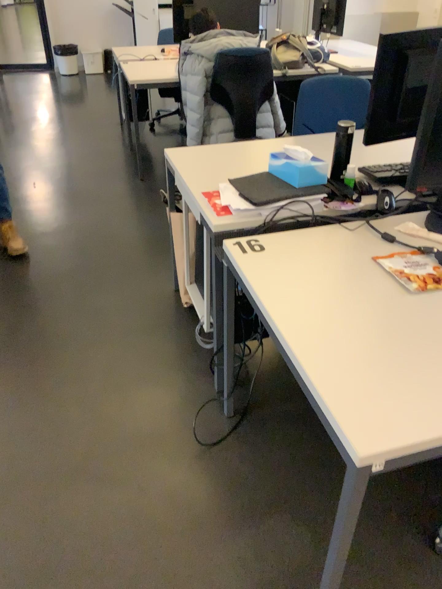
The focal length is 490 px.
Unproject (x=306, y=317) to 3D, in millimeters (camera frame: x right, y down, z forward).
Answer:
(197, 67, 1126)

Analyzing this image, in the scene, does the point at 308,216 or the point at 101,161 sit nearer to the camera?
the point at 308,216

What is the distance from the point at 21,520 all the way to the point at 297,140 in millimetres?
1784

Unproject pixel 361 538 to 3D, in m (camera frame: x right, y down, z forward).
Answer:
(0.41, 0.73, 1.43)

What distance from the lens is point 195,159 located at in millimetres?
2059

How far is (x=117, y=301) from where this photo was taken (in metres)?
2.48

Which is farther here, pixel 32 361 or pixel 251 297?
pixel 32 361

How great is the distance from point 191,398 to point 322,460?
1.79 ft

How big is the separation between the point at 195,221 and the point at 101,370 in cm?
79

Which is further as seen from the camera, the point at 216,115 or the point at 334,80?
the point at 216,115

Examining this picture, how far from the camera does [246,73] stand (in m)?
3.21

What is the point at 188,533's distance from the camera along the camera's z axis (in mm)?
1454

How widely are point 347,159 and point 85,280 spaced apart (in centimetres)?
153

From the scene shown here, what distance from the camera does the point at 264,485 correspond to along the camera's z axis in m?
1.59

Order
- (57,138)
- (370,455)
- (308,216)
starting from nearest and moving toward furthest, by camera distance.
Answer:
(370,455) < (308,216) < (57,138)

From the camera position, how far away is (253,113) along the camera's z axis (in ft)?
10.8

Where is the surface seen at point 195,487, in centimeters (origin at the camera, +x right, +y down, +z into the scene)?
(-8, 64, 158)

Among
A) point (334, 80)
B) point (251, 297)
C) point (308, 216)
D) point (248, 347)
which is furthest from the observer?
point (334, 80)

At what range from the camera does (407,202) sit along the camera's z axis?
166cm

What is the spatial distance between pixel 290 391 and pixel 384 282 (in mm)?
807

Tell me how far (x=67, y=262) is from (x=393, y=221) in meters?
1.90

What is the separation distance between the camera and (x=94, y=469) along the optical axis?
1643mm

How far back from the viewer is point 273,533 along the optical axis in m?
1.46
